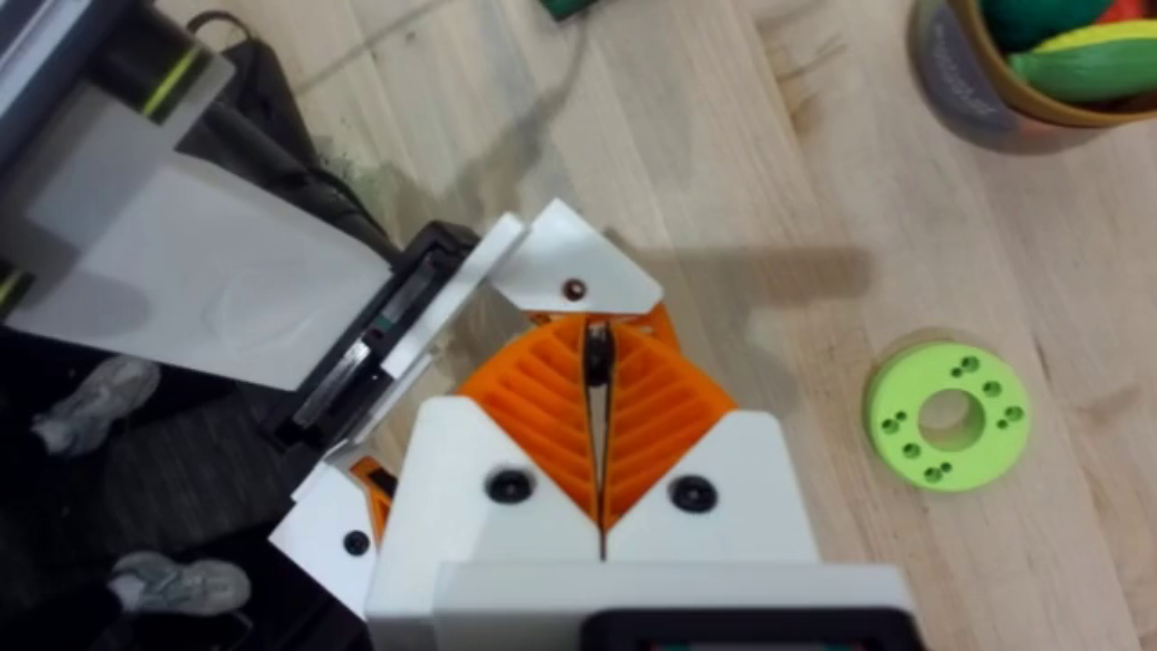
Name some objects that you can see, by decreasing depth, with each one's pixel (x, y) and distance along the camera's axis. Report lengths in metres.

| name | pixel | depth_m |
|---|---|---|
| gray sneaker | [78, 424] | 1.199 |
| gray sneaker | [143, 581] | 1.130 |
| lime green plastic ring | [993, 434] | 0.378 |
| brown bucket | [962, 71] | 0.323 |
| dark green object | [1107, 71] | 0.284 |

